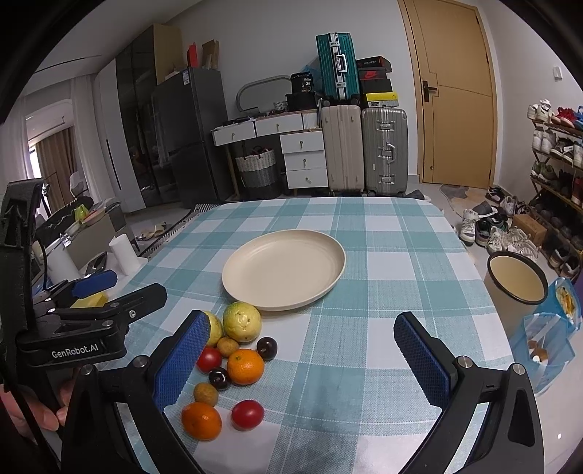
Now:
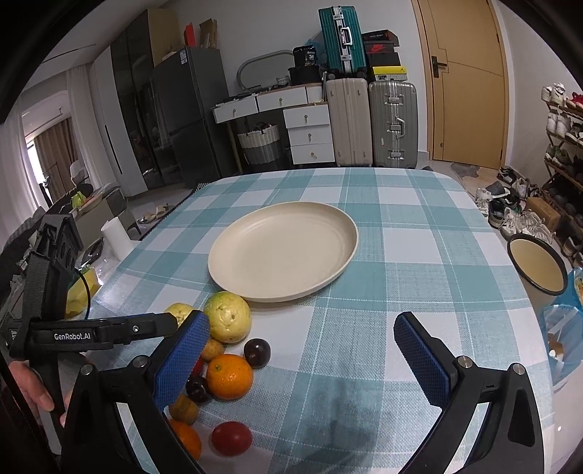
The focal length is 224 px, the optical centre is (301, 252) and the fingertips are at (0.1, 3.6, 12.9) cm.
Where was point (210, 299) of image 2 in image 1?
[228, 308]
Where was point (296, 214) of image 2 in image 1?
[295, 240]
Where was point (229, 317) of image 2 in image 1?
[246, 320]
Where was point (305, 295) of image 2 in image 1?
[303, 305]
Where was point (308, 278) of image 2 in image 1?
[305, 292]
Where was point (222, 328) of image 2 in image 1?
[240, 329]
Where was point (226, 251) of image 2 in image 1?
[236, 270]
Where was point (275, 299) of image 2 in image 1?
[279, 308]
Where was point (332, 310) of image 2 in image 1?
[324, 317]
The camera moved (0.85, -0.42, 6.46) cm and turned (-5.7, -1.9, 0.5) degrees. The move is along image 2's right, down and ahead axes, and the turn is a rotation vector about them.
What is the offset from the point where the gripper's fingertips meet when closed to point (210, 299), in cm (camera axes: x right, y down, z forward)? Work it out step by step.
In image 1: (228, 308)
Lens distortion: small
Without the rotation = (228, 308) rotated by (5.7, 1.9, -0.5) degrees = (238, 285)
Disparity in x = 238 - 210 = 28 px
Pixels from centre = 238 - 301 = -63 px
Depth = (focal length * move right - pixels from centre * move ahead) / disparity = (224 * 0.85 - (-63) * 6.46) / 28 = (190.4 - (-406.98)) / 28 = 597.38 / 28 = 21.3 cm
Right of the camera: about -9.4 cm
Down from the camera: about 4.9 cm
Offset = (right, down, depth) - fingertips = (-9.4, 4.9, 21.3) - (0.1, 3.6, 12.9) = (-9.5, 1.3, 8.4) cm
Between the fingers? no
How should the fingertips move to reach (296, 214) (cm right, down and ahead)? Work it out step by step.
In image 1: (295, 240)
Lens distortion: small
Without the rotation = (295, 240) rotated by (5.7, 1.9, -0.5) degrees = (302, 217)
Disparity in x = 302 - 296 = 6 px, too small to triangulate
Depth: about 36.0 cm
Right of the camera = (x - centre x) * depth / focal length = (296 - 301) * 36.0 / 224 = -0.8 cm
Down from the camera = (y - centre y) * depth / focal length = (214 - 252) * 36.0 / 224 = -6.1 cm
Offset = (right, down, depth) - fingertips = (-0.8, -6.1, 36.0) - (0.1, 3.6, 12.9) = (-0.9, -9.7, 23.1) cm
Between the fingers? no
